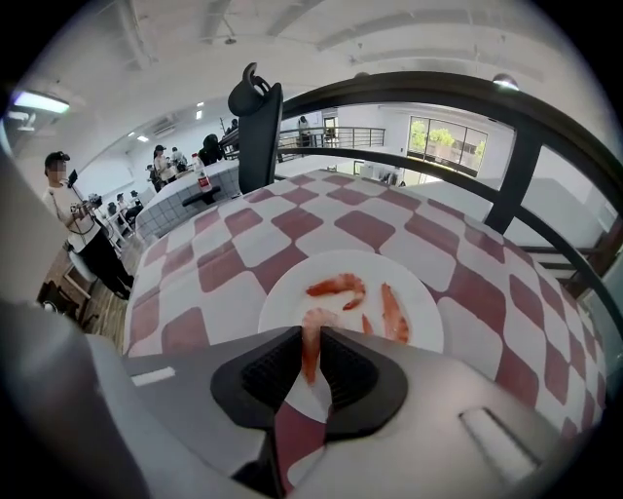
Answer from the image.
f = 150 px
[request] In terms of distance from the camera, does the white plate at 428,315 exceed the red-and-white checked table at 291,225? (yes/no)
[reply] No
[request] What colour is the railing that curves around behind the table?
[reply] The railing is black.
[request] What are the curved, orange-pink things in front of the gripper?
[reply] They look like shrimp.
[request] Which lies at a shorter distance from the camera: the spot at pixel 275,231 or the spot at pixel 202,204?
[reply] That would be the spot at pixel 275,231.
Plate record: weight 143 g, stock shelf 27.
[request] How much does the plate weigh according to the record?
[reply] 143 g
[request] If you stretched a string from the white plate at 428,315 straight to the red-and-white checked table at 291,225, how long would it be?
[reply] It's about 20.8 cm.
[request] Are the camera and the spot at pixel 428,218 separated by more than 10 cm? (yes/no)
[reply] Yes
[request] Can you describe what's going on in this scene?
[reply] A gripper is reaching over a white plate of shrimp on a table with a red-and-white checked cover. Behind it is a bright, white-walled room with a black railing and large windows. Several people are standing or sitting in the background, mostly on the left.
